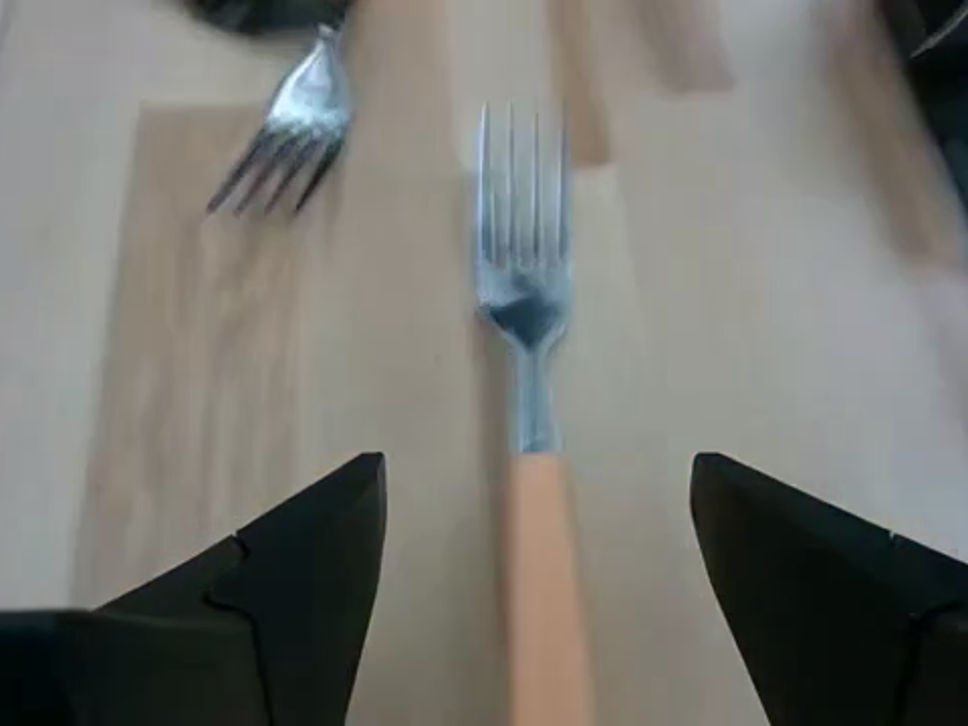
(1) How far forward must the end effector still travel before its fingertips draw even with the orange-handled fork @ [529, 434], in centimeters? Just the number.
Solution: 4.1
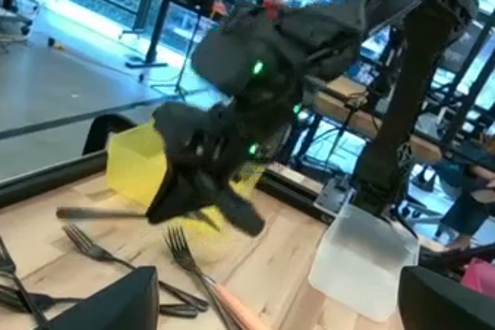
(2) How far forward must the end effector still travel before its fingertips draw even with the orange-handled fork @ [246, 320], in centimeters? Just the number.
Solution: 32.4
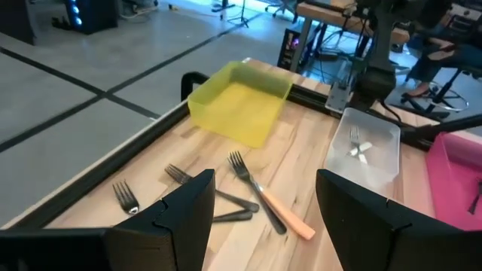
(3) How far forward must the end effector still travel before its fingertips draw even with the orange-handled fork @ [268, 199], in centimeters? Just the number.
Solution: 25.8
